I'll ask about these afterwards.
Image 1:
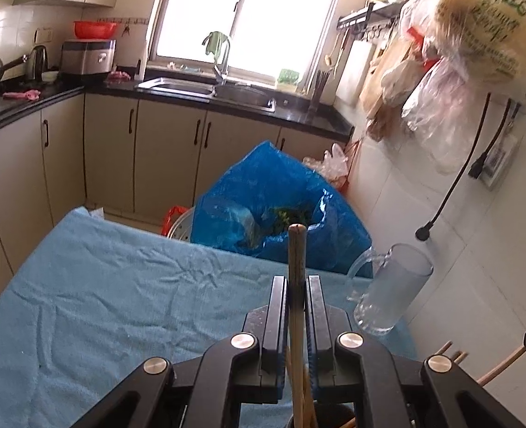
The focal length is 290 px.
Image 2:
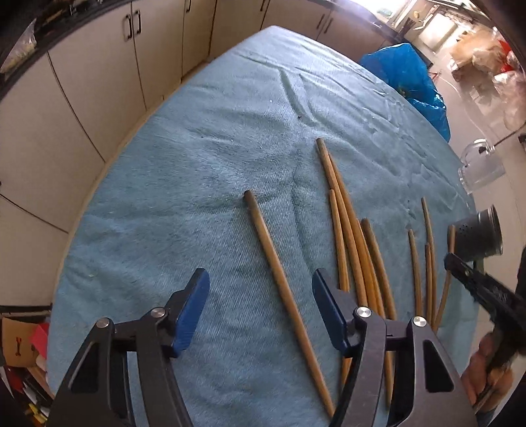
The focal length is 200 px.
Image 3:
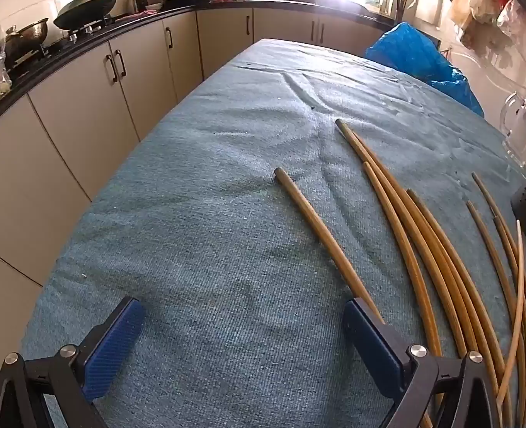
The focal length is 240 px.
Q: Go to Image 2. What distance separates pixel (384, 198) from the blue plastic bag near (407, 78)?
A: 681 mm
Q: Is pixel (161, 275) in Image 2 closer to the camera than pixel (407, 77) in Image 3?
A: yes
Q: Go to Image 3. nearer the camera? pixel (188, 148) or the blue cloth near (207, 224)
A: the blue cloth near (207, 224)
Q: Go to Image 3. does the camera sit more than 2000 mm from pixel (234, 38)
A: no
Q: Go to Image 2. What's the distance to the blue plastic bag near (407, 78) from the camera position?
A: 452 mm
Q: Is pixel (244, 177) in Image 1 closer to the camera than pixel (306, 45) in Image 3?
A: no
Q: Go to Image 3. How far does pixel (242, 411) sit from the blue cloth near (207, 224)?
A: 103 mm
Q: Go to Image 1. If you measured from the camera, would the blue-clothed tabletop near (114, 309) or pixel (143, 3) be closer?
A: the blue-clothed tabletop near (114, 309)
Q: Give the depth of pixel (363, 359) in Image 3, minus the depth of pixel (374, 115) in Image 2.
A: -173 mm
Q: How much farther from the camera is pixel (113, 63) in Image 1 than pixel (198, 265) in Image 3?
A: 1480 mm
